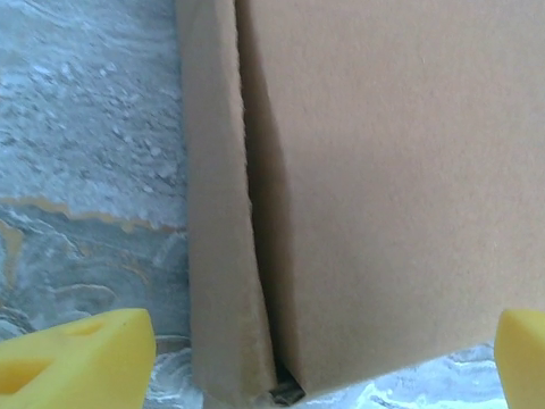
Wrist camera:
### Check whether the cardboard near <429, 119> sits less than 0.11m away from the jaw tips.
yes

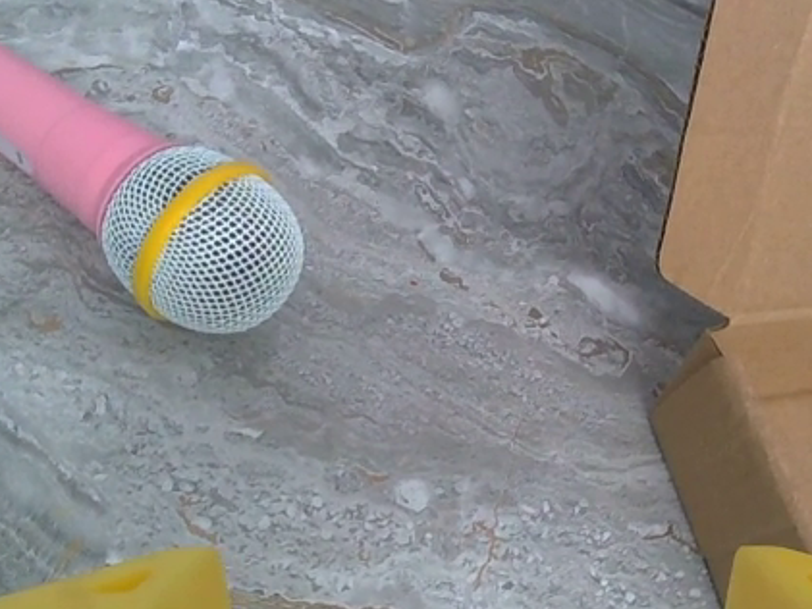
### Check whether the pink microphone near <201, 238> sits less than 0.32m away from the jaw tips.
yes

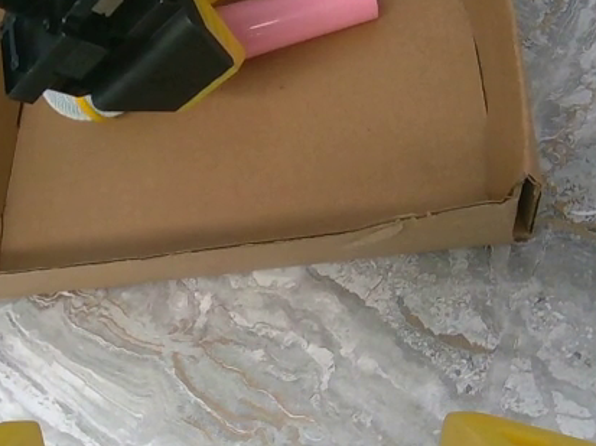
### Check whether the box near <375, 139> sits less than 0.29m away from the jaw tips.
yes

